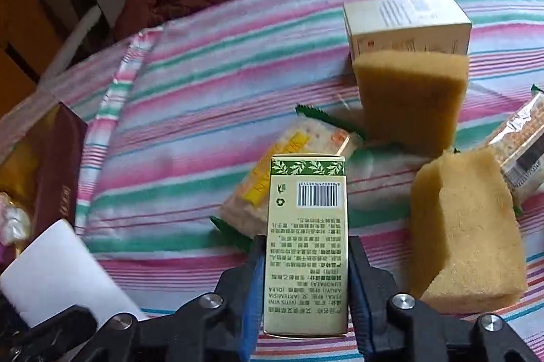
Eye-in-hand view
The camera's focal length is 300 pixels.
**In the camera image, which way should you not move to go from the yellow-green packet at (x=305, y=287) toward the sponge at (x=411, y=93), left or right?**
Left

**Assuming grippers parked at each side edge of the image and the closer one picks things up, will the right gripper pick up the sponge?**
Yes

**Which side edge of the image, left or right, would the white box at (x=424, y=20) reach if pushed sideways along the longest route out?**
Left

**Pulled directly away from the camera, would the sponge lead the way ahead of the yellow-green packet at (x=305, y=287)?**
Yes

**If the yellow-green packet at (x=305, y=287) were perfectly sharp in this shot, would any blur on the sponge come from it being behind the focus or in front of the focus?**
Behind the focus

